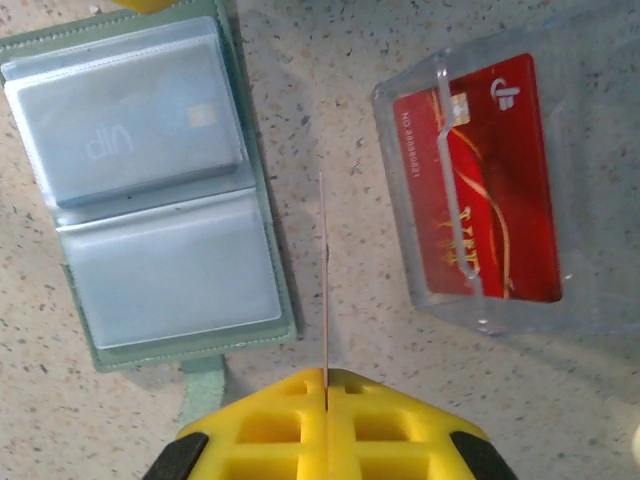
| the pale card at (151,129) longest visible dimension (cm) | 9.5 |
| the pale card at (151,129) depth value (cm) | 16.9 |
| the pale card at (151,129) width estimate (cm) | 5.6 |
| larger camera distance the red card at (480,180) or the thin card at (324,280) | thin card |
